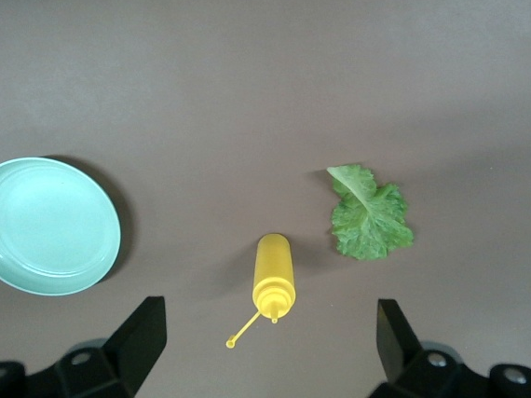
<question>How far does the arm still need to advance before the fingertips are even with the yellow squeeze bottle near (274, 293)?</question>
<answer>Around 21.4 cm</answer>
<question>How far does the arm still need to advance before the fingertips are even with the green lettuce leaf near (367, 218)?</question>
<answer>Around 34.6 cm</answer>
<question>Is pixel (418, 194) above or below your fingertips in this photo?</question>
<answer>Above</answer>
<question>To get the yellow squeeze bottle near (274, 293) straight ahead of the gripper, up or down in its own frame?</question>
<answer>Down</answer>
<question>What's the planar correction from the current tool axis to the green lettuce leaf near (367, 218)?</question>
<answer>11.2 cm to the right, then 4.1 cm down</answer>
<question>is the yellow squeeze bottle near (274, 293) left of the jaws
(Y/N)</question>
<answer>Y</answer>
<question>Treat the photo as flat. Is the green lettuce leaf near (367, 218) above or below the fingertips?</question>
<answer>Above</answer>
